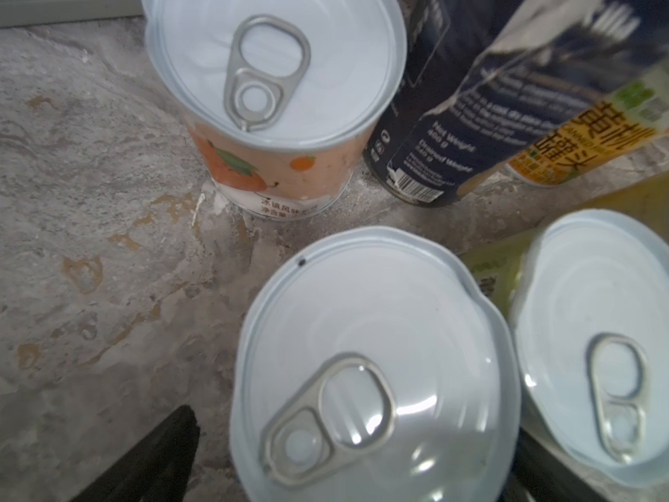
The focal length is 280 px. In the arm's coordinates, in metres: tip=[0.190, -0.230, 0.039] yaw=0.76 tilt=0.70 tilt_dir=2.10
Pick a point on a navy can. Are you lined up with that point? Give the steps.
Navy can: pixel (510, 65)
Where the gripper would land, going straight down: (331, 421)
Offset right in the picture ≈ 0.035 m
Offset up in the picture ≈ 0.086 m
Picture right, in the arm's axes = (cos(yaw), sin(yaw)) = (cos(0.76), sin(0.76)) = (0.725, 0.689)
Picture up, in the arm's axes = (-sin(yaw), cos(yaw)) = (-0.689, 0.725)
Move = offset right × picture right + offset up × picture up = 0.035 × (0.725, 0.689) + 0.086 × (-0.689, 0.725) = (-0.034, 0.086) m
New position = tip + move = (0.190, -0.230) + (-0.034, 0.086) = (0.156, -0.144) m
Distance to move = √((-0.034)² + 0.086²) = 0.092 m
Lined up (within 0.02 m)? 0.092 ≥ 0.02, so no
